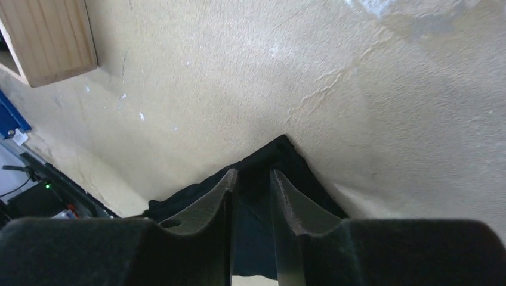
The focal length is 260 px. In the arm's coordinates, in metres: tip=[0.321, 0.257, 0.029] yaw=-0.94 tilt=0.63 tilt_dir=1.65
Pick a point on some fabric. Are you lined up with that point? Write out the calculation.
Fabric: at (276, 156)
Spot straight below the gripper: (264, 163)
Error right in the image ≈ 0.008 m
Error up in the image ≈ 0.007 m
Image right, in the arm's axes = (cos(yaw), sin(yaw)) = (cos(-0.94), sin(-0.94)) = (0.590, -0.808)
Image up, in the arm's axes = (-sin(yaw), cos(yaw)) = (0.808, 0.590)
Move = error right * image right + error up * image up = 0.008 * (0.590, -0.808) + 0.007 * (0.808, 0.590) = (0.010, -0.002) m
New position = tip + move = (0.321, 0.257) + (0.010, -0.002) = (0.331, 0.255) m
Distance to move = sqrt(0.010^2 + (-0.002)^2) = 0.010 m
Lined up (within 0.02 m)? 0.010 < 0.02, so yes
